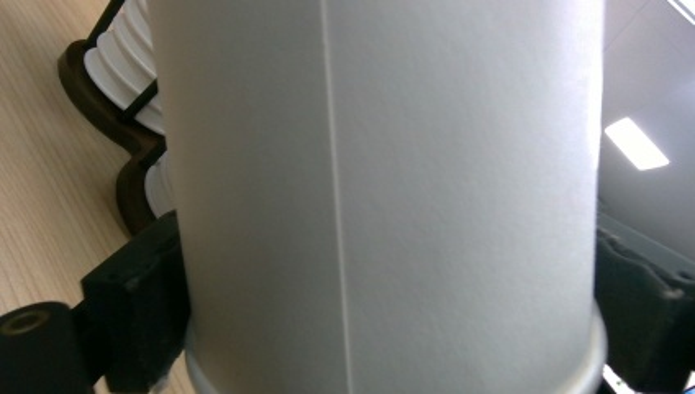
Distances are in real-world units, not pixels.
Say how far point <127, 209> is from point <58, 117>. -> 6.9 centimetres
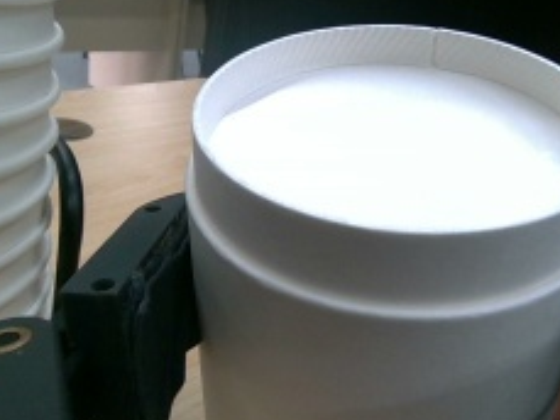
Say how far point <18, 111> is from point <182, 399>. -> 16.8 centimetres
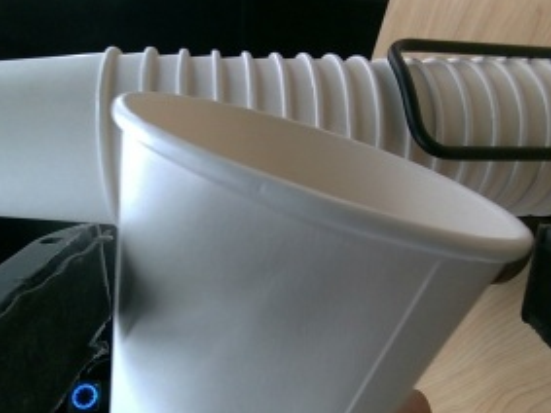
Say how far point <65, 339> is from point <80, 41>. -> 153.8 centimetres
